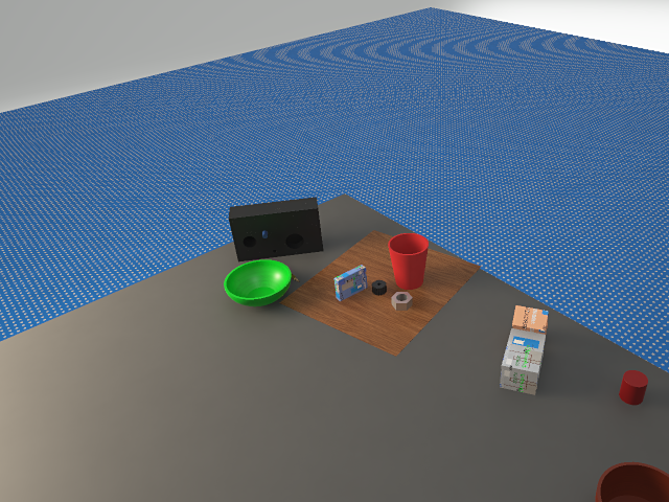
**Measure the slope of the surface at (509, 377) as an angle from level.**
Roughly 90°

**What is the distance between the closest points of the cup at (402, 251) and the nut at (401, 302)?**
Roughly 2.6 cm

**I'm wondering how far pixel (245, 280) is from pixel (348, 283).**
Roughly 20.1 cm

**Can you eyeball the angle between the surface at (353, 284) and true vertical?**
Roughly 0°

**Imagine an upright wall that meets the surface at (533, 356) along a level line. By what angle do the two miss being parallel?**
Roughly 90°

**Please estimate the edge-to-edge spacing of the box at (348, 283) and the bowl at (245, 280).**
Roughly 8.0 cm

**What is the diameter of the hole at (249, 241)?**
Roughly 2.6 cm

